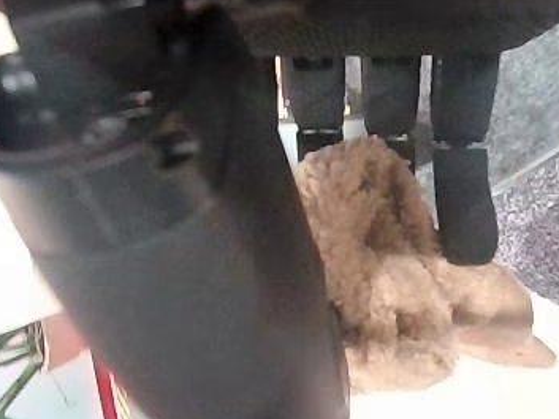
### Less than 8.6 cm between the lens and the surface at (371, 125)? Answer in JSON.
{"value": false}

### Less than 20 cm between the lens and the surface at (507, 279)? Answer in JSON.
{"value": true}

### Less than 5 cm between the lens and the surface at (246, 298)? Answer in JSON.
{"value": false}

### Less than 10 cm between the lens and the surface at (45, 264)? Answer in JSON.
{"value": true}

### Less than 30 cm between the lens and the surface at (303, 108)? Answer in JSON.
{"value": true}

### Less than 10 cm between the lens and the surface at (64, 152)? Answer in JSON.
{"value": true}

